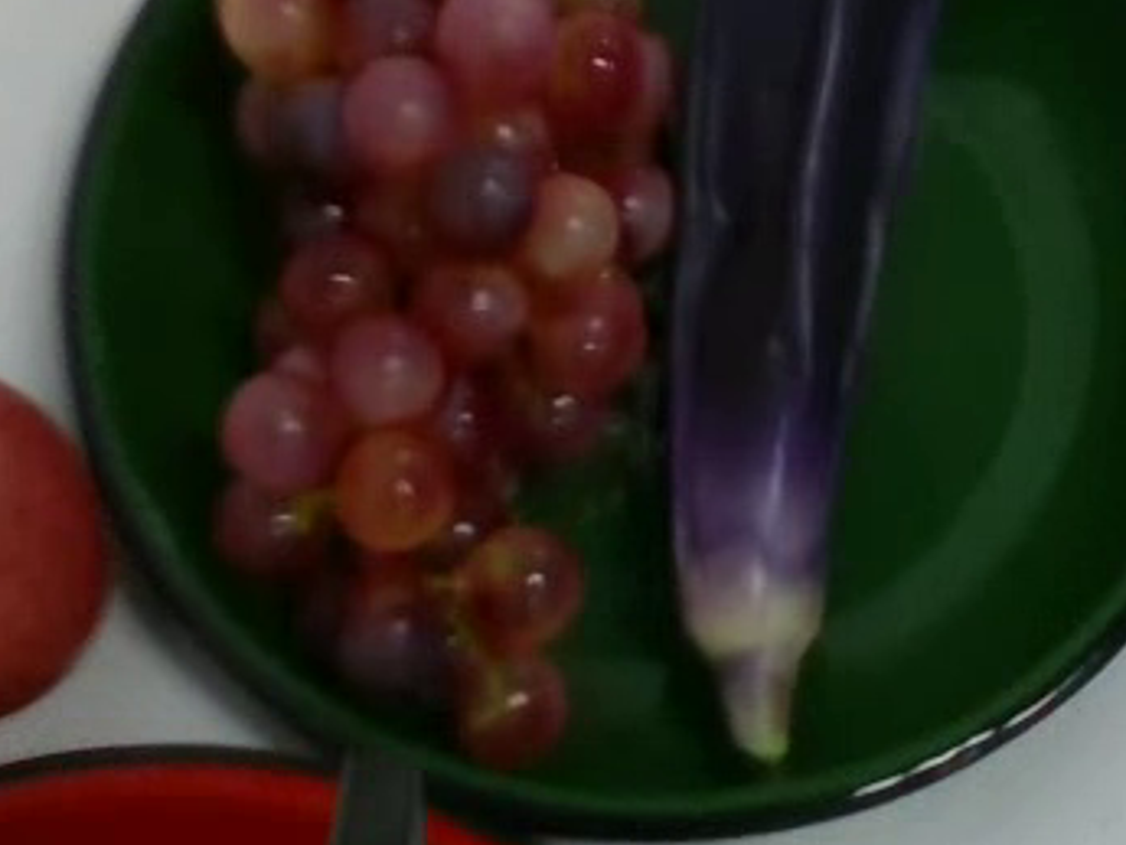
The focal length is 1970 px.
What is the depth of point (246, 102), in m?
0.364
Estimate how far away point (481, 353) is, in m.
0.343
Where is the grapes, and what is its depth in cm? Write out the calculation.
Pixel: (419, 269)
Edge pixels: (273, 288), (642, 291)
Apparent size = sqrt((642 - 273)^2 + (291 - 288)^2) = 369 px
Real size: about 6.6 cm
Depth = focal length * real size / apparent size = 1970 * 6.6 / 369 = 35.2 cm
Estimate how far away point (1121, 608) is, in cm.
33.9
